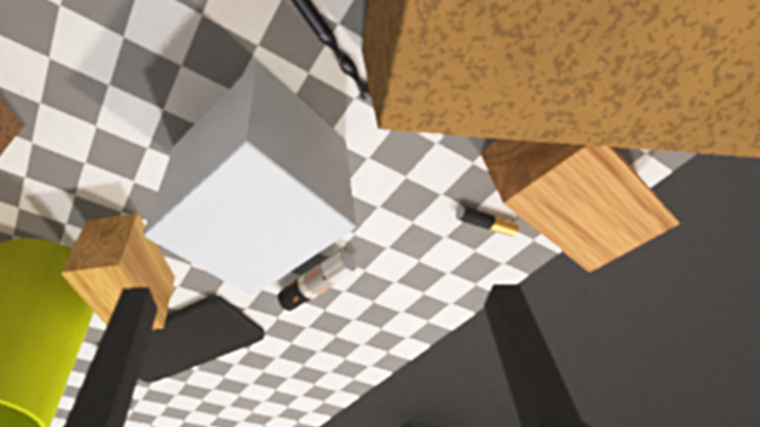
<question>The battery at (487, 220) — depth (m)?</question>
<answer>0.302m.</answer>
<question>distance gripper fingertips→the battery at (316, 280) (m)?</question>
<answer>0.206m.</answer>
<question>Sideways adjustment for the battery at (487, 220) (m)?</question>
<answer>0.110m to the right.</answer>
